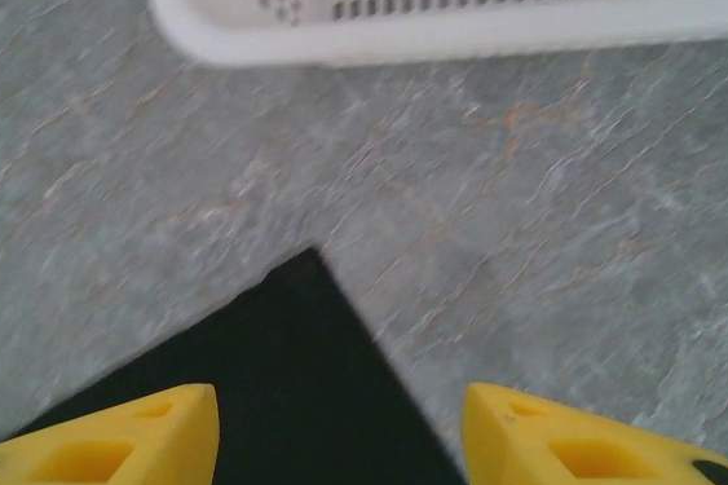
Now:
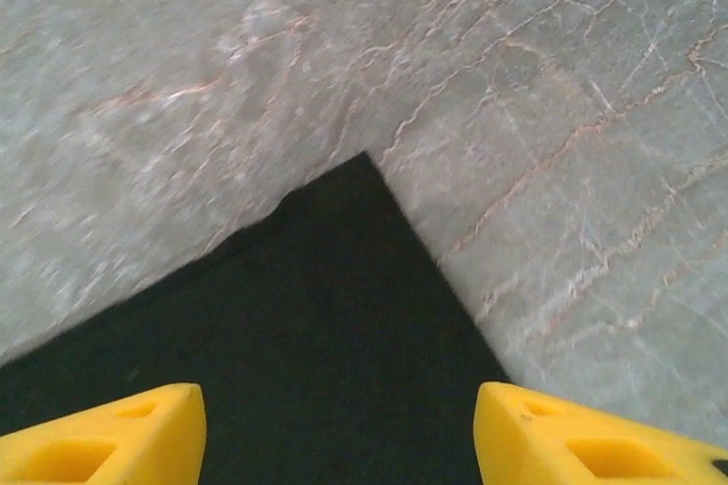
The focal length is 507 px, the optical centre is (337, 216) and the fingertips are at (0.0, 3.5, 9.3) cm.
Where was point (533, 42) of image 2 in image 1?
[401, 183]
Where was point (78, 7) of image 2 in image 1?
[153, 163]
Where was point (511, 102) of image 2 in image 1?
[391, 217]
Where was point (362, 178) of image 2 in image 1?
[311, 261]
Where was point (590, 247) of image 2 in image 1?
[434, 296]
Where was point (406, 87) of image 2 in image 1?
[335, 208]
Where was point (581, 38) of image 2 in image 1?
[427, 180]
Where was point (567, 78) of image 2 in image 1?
[419, 203]
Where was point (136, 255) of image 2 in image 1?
[188, 305]
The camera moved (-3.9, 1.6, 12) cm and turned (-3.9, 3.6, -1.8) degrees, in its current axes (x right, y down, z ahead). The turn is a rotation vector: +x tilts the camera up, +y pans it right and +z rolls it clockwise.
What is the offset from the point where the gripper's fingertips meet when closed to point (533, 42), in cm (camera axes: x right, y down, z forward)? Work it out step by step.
Match in image 1: (401, 183)
Lens distortion: small
Without the rotation = (401, 183) rotated by (3.9, -3.6, 1.8) degrees = (371, 150)
Parallax in x = 371 - 533 = -162 px
Pixels from centre = 371 - 337 = 34 px
Depth = (focal length * move right - pixels from centre * move ahead) / parallax = (507 * (-3.9) - 34 * 12) / (-162) = (-1977.3 - 408) / (-162) = -2385.3 / (-162) = 14.7 cm
Right of the camera = (x - centre x) * depth / focal length = (533 - 337) * 14.7 / 507 = 5.7 cm
Down from the camera = (y - centre y) * depth / focal length = (42 - 216) * 14.7 / 507 = -5.0 cm
From the fingertips = (right, down, depth) - fingertips = (5.7, -5.0, 14.7) - (0.0, 3.5, 9.3) = (5.7, -8.5, 5.4) cm
Would closing now pinch that exact spot? no
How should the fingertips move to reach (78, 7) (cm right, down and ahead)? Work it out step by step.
Match in image 1: (153, 163)
Lens distortion: small
Without the rotation = (153, 163) rotated by (3.9, -3.6, 1.8) degrees = (116, 119)
Parallax in y = 119 - 7 = 112 px
Pixels from centre = 119 - 216 = -97 px
Depth = (focal length * move down - pixels from centre * move ahead) / parallax = (507 * 1.6 - (-97) * 12) / 112 = (811.2 - (-1164)) / 112 = 1975.2 / 112 = 17.6 cm
Right of the camera ~ -9.1 cm
Down from the camera ~ -7.4 cm
From the fingertips = (right, down, depth) - fingertips = (-9.1, -7.4, 17.6) - (0.0, 3.5, 9.3) = (-9.1, -10.9, 8.3) cm
Would closing now pinch that exact spot? no
